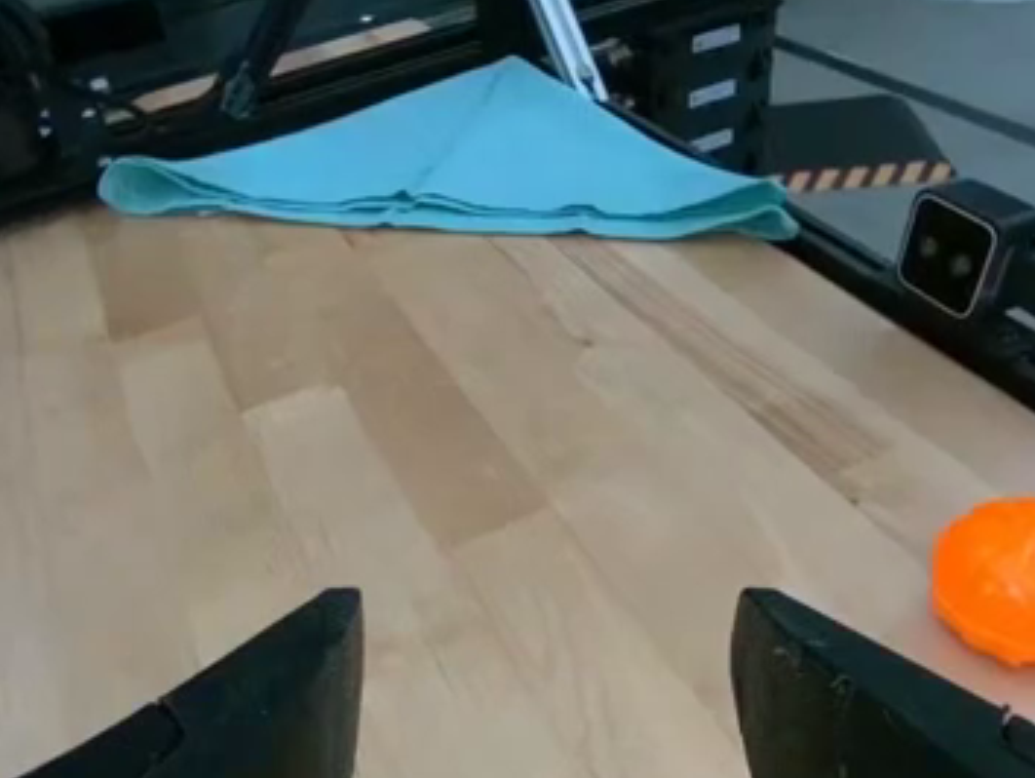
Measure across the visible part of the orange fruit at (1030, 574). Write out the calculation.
Physical span ~ 4.9 cm
Endpoints: (1030, 498), (1030, 662)
Span in pixels = 662 - 498 = 164 px
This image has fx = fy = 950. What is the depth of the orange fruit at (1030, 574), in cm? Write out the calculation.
Depth = focal length * physical span / span in pixels = 950 * 4.9 / 164 = 28.4 cm
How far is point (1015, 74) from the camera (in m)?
2.451
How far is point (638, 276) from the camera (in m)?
0.478
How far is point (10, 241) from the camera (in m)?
0.611
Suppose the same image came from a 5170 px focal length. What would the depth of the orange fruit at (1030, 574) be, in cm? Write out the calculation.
Depth = focal length * physical span / span in pixels = 5170 * 4.9 / 164 = 154.5 cm
